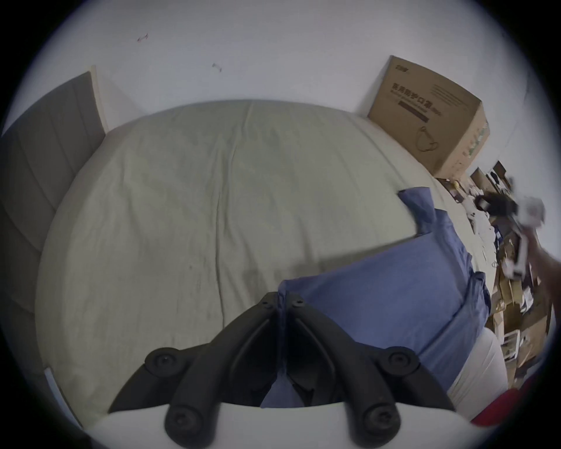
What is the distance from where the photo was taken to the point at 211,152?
33.0 centimetres

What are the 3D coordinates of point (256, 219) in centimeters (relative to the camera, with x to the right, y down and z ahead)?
(-3.5, -0.9, 24.5)

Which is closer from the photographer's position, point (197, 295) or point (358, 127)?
point (197, 295)

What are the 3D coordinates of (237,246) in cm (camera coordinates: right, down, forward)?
(-5.7, 2.8, 21.6)

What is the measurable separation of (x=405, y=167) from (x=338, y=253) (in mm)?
527

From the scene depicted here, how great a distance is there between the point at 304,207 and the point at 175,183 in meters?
0.240

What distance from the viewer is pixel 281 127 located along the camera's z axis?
0.458m

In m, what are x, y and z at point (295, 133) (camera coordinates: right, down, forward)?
(0.043, -0.270, 0.441)

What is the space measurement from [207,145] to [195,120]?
211 mm

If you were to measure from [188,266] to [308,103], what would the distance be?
3.012 feet

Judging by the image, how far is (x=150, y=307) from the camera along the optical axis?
5.80 inches

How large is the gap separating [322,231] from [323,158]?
21.9 centimetres

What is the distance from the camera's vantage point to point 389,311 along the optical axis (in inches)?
6.73

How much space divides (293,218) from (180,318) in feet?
0.689

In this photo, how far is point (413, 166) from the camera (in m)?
0.526

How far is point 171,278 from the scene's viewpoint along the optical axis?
0.175 meters

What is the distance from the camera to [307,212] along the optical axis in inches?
10.54

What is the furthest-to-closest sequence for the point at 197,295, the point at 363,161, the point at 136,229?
the point at 363,161, the point at 136,229, the point at 197,295

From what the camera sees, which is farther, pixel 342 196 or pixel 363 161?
pixel 363 161

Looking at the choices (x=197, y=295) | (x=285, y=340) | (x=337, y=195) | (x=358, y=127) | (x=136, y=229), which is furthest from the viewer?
(x=358, y=127)

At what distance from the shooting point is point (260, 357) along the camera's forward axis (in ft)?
0.213

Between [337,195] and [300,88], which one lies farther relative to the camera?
[300,88]

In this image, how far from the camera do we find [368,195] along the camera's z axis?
1.070 ft
